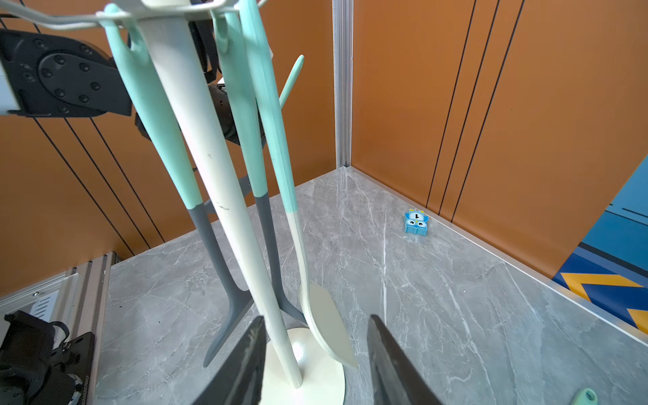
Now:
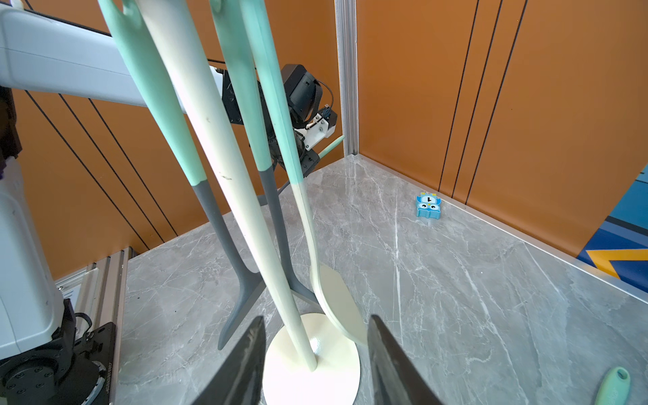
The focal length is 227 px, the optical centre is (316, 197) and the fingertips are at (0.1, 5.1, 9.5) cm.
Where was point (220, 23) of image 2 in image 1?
[225, 62]
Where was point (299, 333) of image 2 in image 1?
[285, 349]
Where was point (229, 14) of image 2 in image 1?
[235, 56]
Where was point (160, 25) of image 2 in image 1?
[169, 72]
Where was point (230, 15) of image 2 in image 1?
[236, 58]
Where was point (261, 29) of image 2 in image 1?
[265, 76]
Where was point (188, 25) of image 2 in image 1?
[196, 72]
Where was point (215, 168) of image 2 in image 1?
[213, 199]
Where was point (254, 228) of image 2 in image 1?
[248, 254]
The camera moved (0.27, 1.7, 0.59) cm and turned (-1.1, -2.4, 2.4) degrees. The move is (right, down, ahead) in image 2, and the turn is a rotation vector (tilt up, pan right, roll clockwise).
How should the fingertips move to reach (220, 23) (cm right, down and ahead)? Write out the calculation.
In image 1: (225, 62)
Lens distortion: small
Corrected for the turn = (225, 62) rotated by (1.1, 2.4, -2.4) degrees = (229, 62)
Disparity in y = 62 - 23 = 39 px
Pixels from centre = 62 - 197 = -135 px
Depth = (focal length * move down - pixels from centre * move ahead) / disparity = (227 * 1.7 - (-135) * 0.59) / 39 = (385.9 - (-79.65)) / 39 = 465.55 / 39 = 11.9 cm
Right of the camera ~ -5.1 cm
Down from the camera ~ -8.5 cm
From the fingertips = (right, down, depth) - fingertips = (-5.1, -8.5, 11.9) - (0.1, 5.1, 9.5) = (-5.2, -13.6, 2.4) cm
Would the fingertips close on that exact spot? no
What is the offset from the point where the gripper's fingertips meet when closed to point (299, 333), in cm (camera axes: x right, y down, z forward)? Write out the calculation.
In image 1: (285, 349)
Lens distortion: small, but non-square pixels can throw off triangulation
Estimated depth ~ 25.5 cm
Right of the camera ~ -2.0 cm
Down from the camera ~ 14.3 cm
From the fingertips = (right, down, depth) - fingertips = (-2.0, 14.3, 25.5) - (0.1, 5.1, 9.5) = (-2.1, 9.2, 16.0) cm
Would the fingertips close on that exact spot? no
